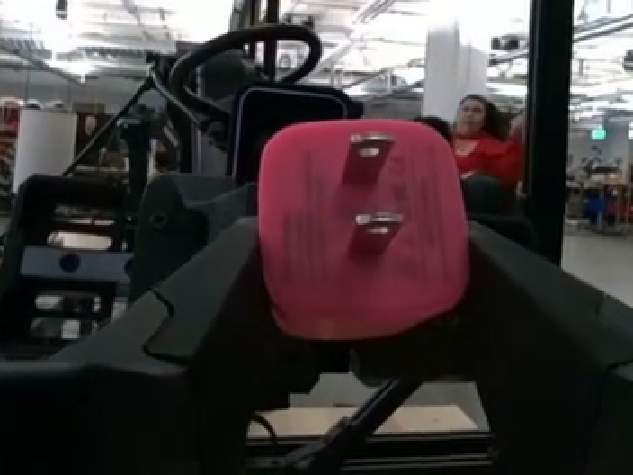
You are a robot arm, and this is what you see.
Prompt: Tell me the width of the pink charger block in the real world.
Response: About 1.4 inches

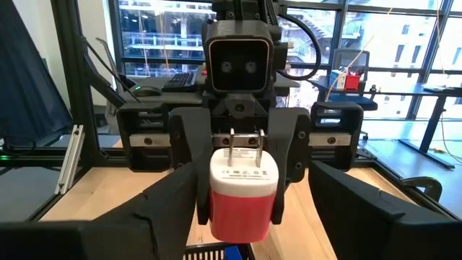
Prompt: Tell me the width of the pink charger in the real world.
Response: About 1.0 inches

